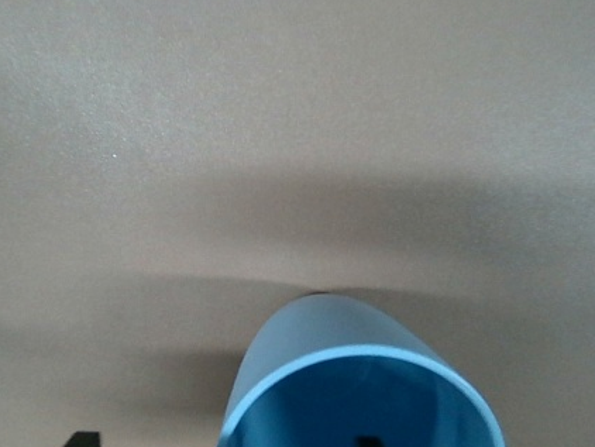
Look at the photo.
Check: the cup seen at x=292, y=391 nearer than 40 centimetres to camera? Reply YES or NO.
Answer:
YES.
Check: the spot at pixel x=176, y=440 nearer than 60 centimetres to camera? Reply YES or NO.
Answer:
YES.
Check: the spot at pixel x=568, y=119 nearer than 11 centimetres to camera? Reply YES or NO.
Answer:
NO.
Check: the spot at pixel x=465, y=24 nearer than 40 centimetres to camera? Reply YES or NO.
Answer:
YES.
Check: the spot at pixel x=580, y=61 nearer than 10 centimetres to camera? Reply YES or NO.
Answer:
NO.
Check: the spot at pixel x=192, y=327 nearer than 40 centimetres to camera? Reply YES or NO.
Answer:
YES.
